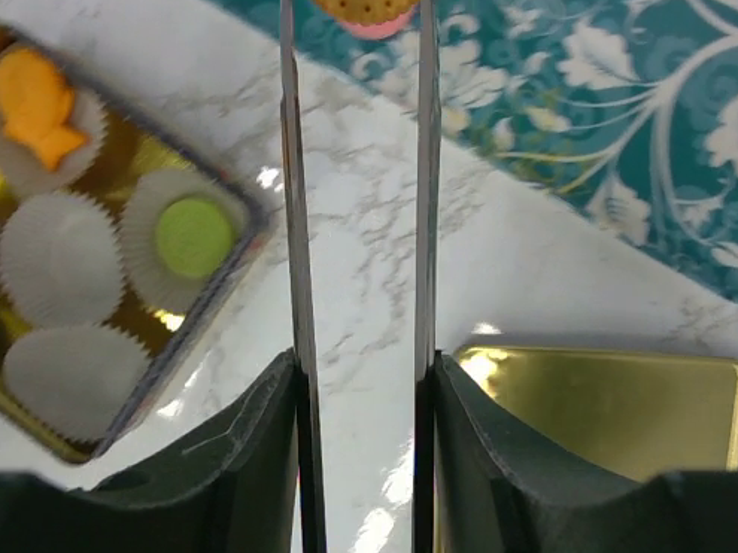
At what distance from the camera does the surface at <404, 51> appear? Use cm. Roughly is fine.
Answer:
About 32 centimetres.
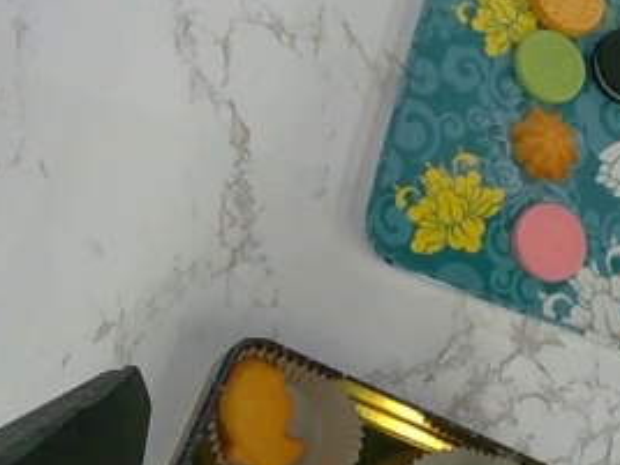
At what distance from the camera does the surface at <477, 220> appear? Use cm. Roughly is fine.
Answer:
About 50 centimetres.
